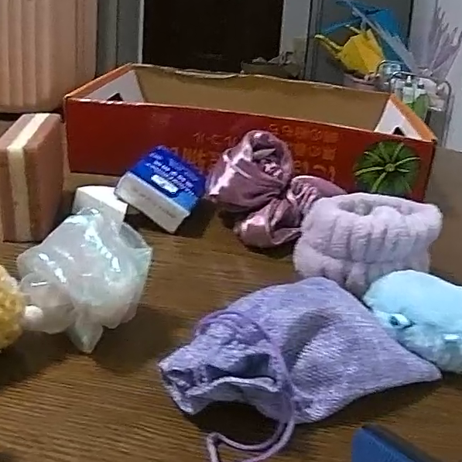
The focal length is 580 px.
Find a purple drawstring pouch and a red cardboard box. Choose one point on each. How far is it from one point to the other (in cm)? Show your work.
Purple drawstring pouch: at (301, 349), depth ≈ 25.4 cm
Red cardboard box: at (361, 139), depth ≈ 45.1 cm
Difference across the image ≈ 18.3 cm
Depth difference = 45.1 - 25.4 = 19.7 cm
Total distance = √(difference across the image² + depth difference²) = √(18.3² + 19.7²) = 26.9 cm
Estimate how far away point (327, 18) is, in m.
2.758
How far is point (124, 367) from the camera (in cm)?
28.3
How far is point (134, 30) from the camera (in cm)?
454.7
